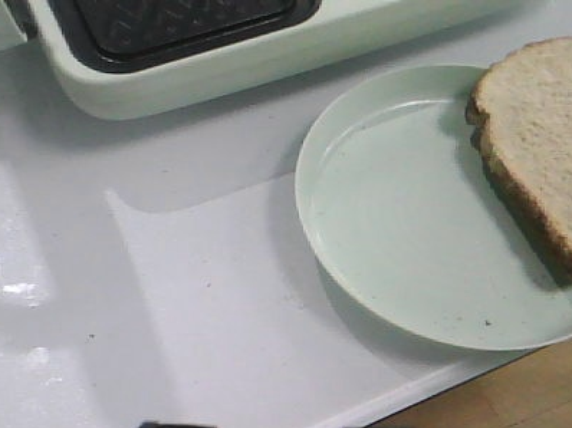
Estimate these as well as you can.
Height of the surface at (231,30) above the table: 56 millimeters.
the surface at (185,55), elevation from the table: 59 millimeters.
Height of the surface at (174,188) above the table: 0 millimeters.
